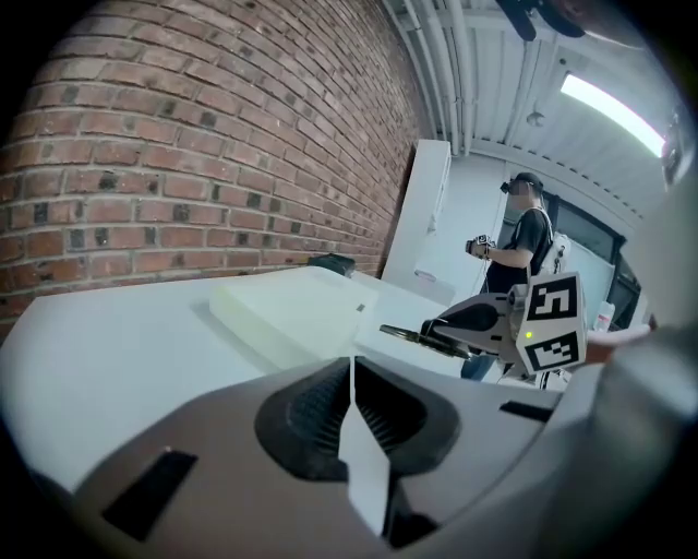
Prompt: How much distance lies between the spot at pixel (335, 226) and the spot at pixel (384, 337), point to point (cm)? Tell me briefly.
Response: Around 57.1cm, point to point.

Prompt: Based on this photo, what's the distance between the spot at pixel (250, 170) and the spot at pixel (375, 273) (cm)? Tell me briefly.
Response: ~120.3cm

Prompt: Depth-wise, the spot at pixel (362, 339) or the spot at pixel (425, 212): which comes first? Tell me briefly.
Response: Should be the spot at pixel (362, 339).

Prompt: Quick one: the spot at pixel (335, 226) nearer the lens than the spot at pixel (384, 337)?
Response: no

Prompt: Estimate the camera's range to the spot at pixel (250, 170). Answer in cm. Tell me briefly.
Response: It's about 36.0cm away.

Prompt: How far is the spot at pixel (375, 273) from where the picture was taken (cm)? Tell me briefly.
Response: Estimated at 141.9cm.

